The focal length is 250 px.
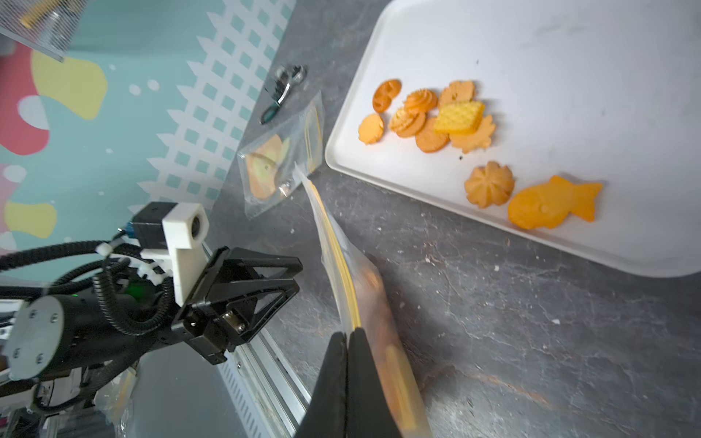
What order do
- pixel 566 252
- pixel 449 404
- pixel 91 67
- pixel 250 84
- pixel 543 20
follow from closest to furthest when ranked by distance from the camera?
pixel 566 252 < pixel 449 404 < pixel 543 20 < pixel 91 67 < pixel 250 84

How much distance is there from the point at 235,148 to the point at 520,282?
2.417 ft

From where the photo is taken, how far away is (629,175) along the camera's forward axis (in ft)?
0.617

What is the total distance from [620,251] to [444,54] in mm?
267

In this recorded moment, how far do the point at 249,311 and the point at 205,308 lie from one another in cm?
4.3

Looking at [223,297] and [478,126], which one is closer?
[223,297]

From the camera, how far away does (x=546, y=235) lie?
21.0 centimetres

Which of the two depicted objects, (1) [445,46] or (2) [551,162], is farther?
(1) [445,46]

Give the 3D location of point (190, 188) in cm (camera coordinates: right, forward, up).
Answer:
(-42.4, 67.8, 6.2)

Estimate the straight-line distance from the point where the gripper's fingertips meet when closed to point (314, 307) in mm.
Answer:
272

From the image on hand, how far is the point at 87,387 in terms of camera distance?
20.9 cm

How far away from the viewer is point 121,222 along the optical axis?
0.594 metres

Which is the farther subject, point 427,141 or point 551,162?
point 427,141

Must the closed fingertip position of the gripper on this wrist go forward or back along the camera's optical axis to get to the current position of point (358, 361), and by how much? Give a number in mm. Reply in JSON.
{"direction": "back", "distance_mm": 17}

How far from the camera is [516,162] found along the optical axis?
23.7 cm

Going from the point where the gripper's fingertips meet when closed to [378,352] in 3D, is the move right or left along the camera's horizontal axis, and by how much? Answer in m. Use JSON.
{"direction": "right", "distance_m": 0.028}

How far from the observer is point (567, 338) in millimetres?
189

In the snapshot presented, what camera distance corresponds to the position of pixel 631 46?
0.205 m

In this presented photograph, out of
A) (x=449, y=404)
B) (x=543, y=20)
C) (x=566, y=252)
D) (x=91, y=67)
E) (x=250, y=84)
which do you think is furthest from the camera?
(x=250, y=84)

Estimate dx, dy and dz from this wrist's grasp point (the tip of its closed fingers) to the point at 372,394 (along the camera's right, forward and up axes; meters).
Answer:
(0.007, -0.029, 0.004)

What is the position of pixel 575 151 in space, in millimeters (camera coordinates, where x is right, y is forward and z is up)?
(200, 211, 48)

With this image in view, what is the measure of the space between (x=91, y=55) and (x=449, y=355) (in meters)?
0.773

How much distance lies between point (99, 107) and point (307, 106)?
440mm

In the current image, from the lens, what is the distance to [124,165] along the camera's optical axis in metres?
0.568

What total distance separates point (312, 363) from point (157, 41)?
69.2 cm

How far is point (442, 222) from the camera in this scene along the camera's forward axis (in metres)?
0.270

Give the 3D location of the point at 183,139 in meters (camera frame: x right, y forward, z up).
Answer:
(-0.415, 0.633, 0.173)
